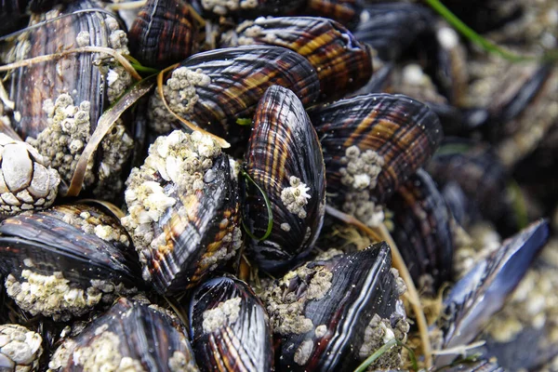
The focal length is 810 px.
Q1. Estimate the distance between the camera and the open mussel shell located at column 283, row 180. I need it in meters. Reply in plain English.
A1. 0.304 meters.

Q2. Check whether the width of the open mussel shell located at column 283, row 180 is under 0.051 meters. Reply YES or NO.
A2. YES

Q3. From end to end, how long is the open mussel shell located at column 283, row 180? I need it in meters. Reply in plain English.
A3. Roughly 0.068 meters at its longest.

